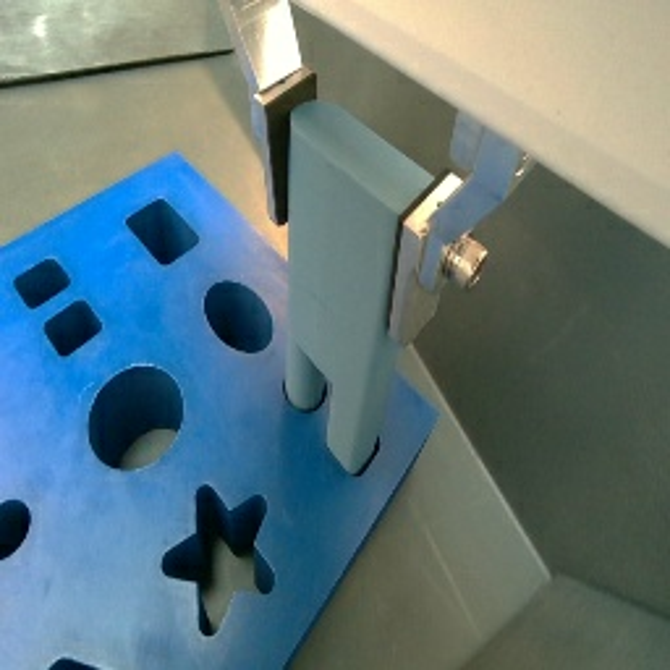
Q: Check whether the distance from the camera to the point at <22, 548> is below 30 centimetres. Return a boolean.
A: True
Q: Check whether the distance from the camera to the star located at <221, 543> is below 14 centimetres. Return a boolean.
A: False
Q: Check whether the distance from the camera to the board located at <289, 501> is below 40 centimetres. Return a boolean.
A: True
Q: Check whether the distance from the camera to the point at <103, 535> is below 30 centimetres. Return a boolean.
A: True
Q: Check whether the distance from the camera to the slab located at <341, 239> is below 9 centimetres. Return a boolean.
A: False
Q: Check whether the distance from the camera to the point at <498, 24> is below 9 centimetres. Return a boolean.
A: True
